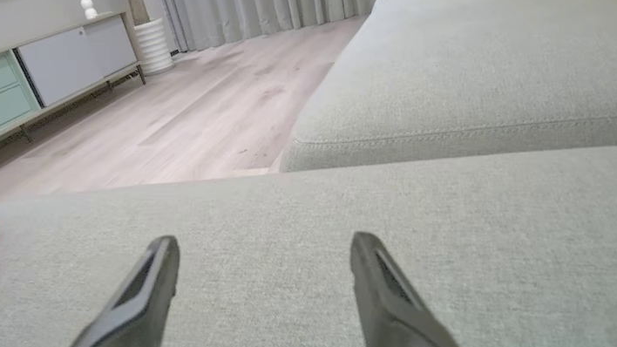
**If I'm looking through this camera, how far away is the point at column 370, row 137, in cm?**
Estimated at 51.9 centimetres.

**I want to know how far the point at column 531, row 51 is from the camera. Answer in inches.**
Estimated at 22.4 inches.

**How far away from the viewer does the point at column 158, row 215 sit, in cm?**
Close to 34.0 centimetres.

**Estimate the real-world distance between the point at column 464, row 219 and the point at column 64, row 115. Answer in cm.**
Best guess: 294.6 centimetres.

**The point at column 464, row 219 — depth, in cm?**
About 25.4 centimetres.

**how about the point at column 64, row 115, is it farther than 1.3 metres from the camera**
Yes

